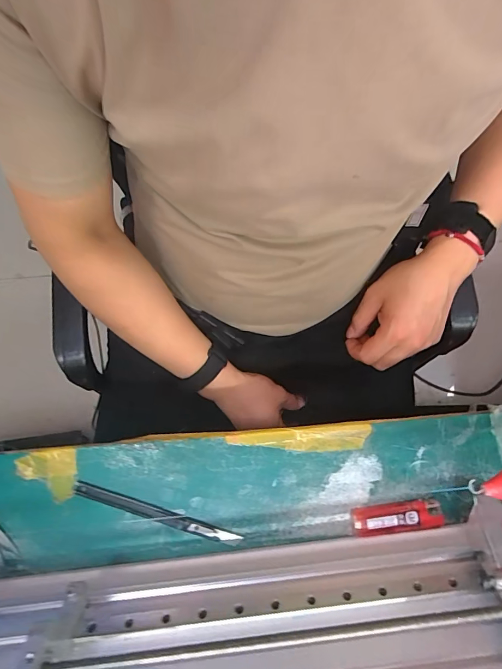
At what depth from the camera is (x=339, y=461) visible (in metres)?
0.35

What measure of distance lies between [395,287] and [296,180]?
208 millimetres

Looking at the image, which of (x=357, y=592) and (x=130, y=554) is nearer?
(x=357, y=592)

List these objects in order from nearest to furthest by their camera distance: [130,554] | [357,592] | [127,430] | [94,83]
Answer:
[94,83]
[357,592]
[130,554]
[127,430]

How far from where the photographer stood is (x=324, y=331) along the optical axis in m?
0.57

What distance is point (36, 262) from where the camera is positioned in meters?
1.31

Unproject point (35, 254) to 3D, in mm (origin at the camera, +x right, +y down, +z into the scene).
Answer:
(-730, -272, 1309)

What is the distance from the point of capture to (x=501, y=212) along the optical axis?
400 mm

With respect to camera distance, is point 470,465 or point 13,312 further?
point 13,312

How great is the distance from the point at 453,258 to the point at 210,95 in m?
0.31

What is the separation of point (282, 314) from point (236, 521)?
216 mm

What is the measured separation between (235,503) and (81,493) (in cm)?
13.7

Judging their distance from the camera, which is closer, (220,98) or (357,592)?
(220,98)

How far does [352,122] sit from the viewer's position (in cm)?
23.2

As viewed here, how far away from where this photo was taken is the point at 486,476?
0.35 m

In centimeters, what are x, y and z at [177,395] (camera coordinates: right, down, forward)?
(-10.2, 8.5, 53.8)

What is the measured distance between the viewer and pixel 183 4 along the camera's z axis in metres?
0.18

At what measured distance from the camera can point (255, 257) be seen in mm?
367

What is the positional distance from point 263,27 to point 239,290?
241mm

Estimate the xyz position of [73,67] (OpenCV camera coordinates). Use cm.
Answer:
(-10.4, -15.7, 22.7)

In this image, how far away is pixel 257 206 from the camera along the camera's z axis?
29.7 cm

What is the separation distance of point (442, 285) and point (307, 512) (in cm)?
26.8

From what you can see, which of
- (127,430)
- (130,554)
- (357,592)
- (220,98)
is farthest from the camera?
(127,430)
